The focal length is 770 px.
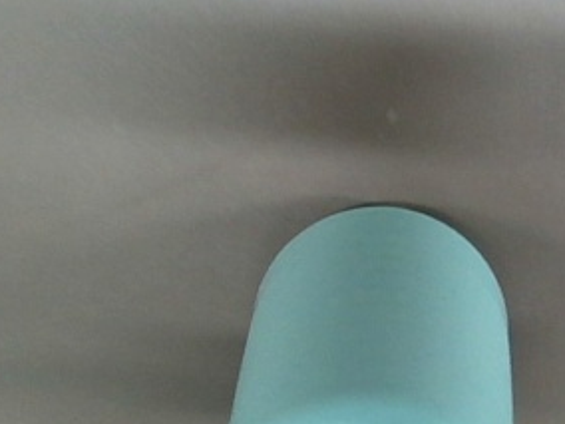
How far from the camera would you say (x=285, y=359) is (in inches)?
6.15

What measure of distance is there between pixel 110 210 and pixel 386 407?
11.6 cm

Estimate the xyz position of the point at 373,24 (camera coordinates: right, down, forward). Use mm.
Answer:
(24, -49, 200)

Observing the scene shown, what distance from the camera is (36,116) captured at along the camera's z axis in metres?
0.22

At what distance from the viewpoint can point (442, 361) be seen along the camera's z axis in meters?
0.15

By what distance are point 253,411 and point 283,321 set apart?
1.06 inches

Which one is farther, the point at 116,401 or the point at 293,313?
the point at 116,401

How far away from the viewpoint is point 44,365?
0.24m

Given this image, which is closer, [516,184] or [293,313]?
[293,313]

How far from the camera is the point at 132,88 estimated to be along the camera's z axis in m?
0.21

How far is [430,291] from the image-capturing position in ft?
0.56

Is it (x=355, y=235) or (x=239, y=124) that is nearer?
(x=355, y=235)

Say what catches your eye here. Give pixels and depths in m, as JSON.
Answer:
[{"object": "cup", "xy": [369, 381], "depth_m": 0.141}]

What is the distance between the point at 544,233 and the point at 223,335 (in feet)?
0.32

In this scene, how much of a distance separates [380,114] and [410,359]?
8.1cm

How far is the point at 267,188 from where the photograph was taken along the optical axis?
0.711ft

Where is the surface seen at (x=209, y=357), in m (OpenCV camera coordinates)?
(-0.021, 0.043, 0.234)

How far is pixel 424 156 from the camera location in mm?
208
